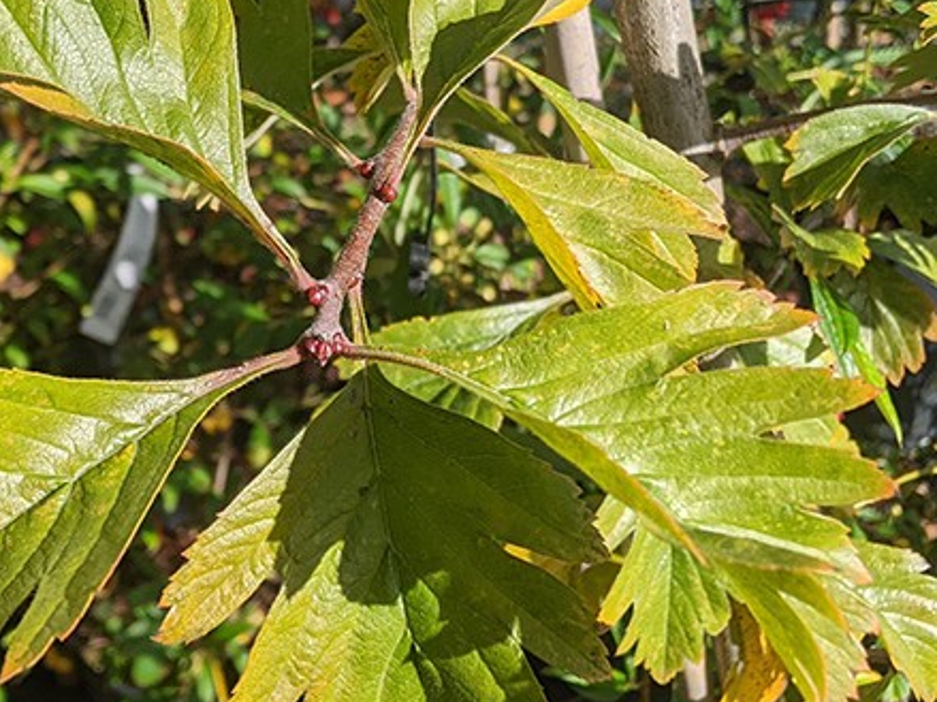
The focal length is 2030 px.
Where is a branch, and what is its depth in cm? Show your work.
Pixel: (359, 237)
Opposite edges: (314, 361), (417, 90)
Size in pixels = √((417 − 314)² + (361 − 90)²) = 290 px
Physical size ≈ 4.4 cm
Distance from the camera = focal length × physical size ÷ size in pixels = 2030 × 4.4 ÷ 290 = 30.8 cm
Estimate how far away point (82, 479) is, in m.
0.295
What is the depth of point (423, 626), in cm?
30.4
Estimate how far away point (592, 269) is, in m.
0.315
